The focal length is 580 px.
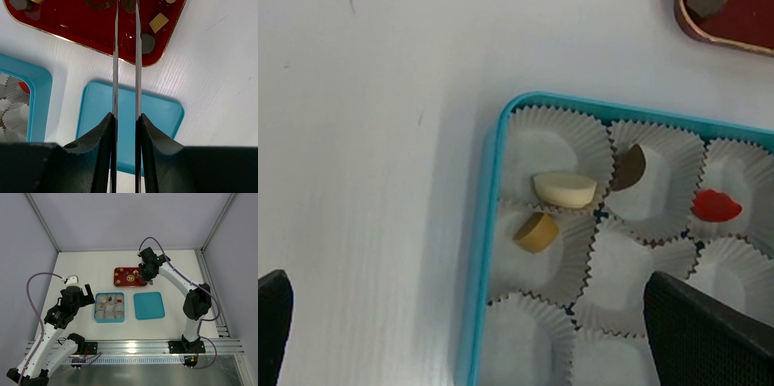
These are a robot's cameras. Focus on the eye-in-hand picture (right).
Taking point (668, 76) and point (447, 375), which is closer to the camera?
point (447, 375)

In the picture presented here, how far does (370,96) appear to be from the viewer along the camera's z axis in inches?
13.61

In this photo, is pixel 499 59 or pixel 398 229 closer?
pixel 398 229

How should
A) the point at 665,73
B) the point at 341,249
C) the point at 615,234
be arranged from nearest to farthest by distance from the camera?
the point at 341,249 → the point at 615,234 → the point at 665,73

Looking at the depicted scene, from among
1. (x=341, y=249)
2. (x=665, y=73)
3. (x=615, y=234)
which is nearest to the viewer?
(x=341, y=249)

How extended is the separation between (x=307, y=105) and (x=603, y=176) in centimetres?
17.9

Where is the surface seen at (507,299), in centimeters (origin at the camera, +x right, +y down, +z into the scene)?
(-0.5, 6.0, 32.3)

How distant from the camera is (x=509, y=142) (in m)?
0.358

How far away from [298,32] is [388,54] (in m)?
0.054

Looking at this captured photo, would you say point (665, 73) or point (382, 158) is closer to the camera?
point (382, 158)

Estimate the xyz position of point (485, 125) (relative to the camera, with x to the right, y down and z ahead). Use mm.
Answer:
(-19, -41, 358)

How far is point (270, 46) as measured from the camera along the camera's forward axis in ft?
1.107

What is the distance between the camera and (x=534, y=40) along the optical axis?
14.61 inches

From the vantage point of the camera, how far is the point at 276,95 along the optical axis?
335 millimetres

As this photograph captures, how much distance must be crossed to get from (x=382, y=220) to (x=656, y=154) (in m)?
0.175

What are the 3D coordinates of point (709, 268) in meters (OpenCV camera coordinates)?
(0.121, 0.048, 0.367)

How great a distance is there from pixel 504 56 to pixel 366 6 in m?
0.090

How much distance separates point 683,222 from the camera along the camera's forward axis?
348 mm

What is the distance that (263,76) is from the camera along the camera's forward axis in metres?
0.334

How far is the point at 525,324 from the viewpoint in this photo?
342 millimetres

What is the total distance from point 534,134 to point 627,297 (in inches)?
4.57

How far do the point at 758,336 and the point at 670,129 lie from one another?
0.863 ft

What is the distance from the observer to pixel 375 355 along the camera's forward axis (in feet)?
1.074
